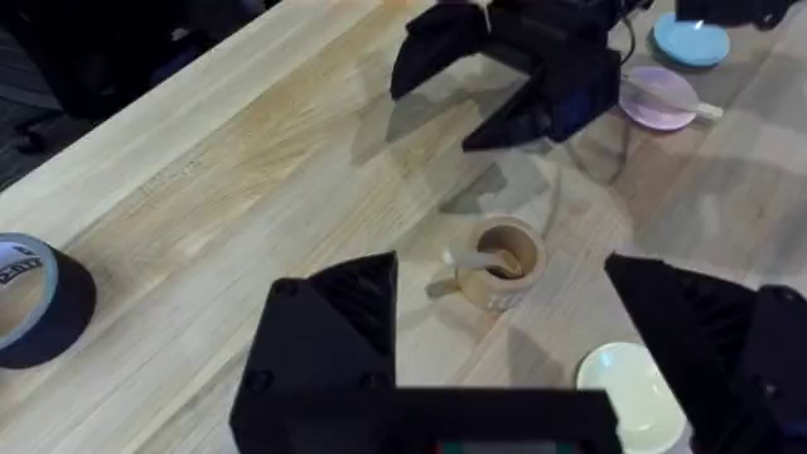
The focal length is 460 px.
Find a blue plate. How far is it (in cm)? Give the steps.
Pixel: (694, 42)
Opposite edges: (653, 31), (728, 53)
Span in the image = sqrt((728 - 653)^2 + (53 - 31)^2) = 78 px
Real span ≈ 7.9 cm
Depth = focal length * real span / span in the image = 460 * 7.9 / 78 = 46.6 cm
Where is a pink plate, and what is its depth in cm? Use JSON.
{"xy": [651, 114], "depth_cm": 45.3}
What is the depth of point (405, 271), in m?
0.388
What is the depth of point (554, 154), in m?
0.440
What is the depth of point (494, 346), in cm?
36.3
